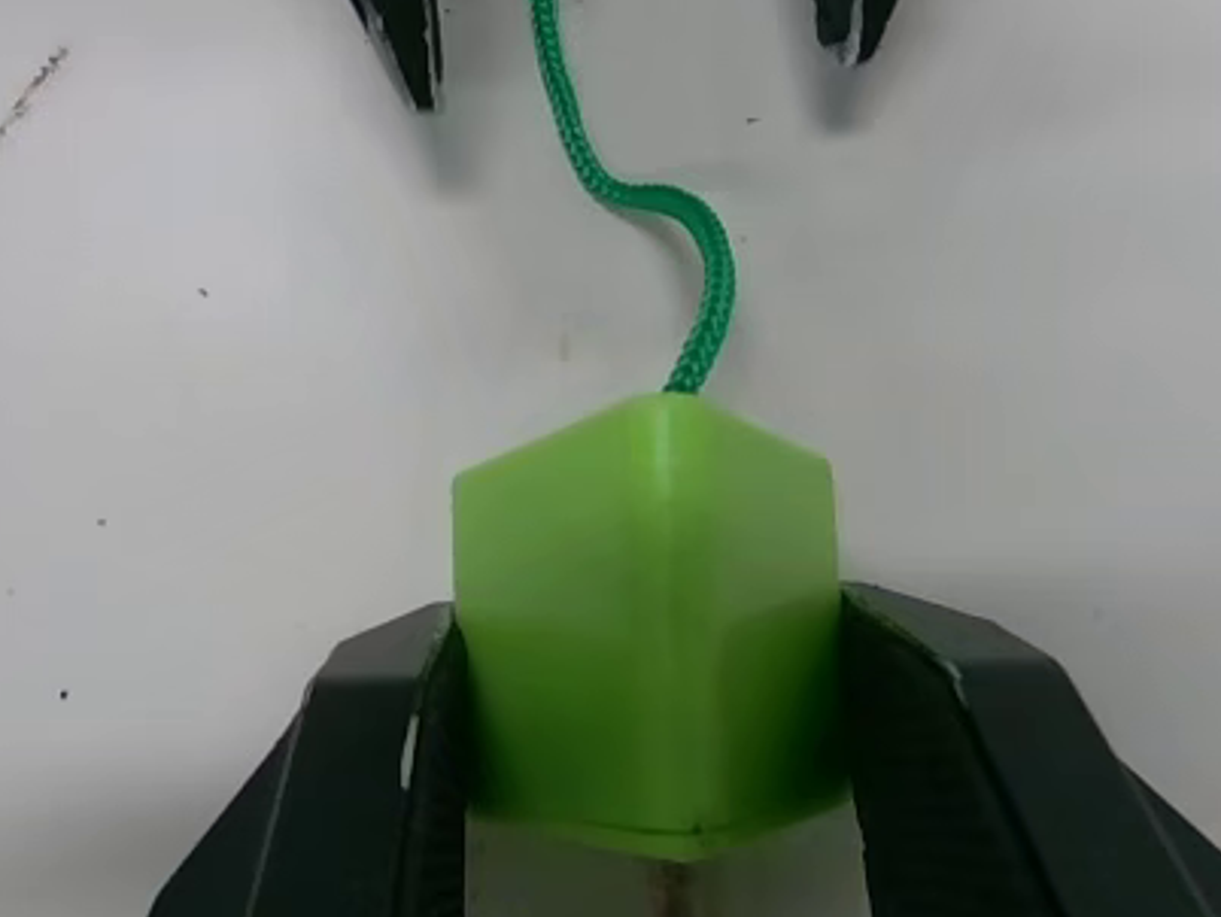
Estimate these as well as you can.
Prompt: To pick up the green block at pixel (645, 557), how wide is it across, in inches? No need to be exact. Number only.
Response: 1

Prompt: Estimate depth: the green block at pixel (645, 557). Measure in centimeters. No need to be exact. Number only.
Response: 8

